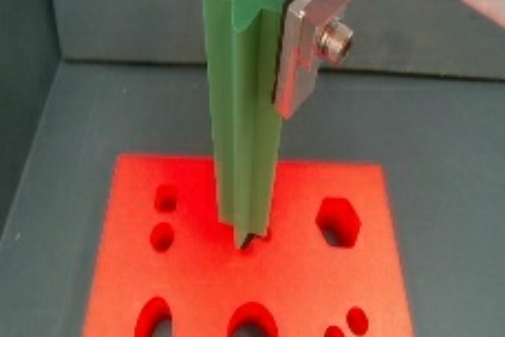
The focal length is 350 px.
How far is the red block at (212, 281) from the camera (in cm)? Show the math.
True size ≈ 22.8 cm
Opposite edges: (95, 281), (402, 281)
Size in the image = 402 − 95 = 307 px
Depth = focal length × true size ÷ size in the image = 350 × 22.8 ÷ 307 = 26.0 cm
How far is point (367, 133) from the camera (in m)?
0.379
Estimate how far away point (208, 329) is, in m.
0.241
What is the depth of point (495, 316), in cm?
29.5
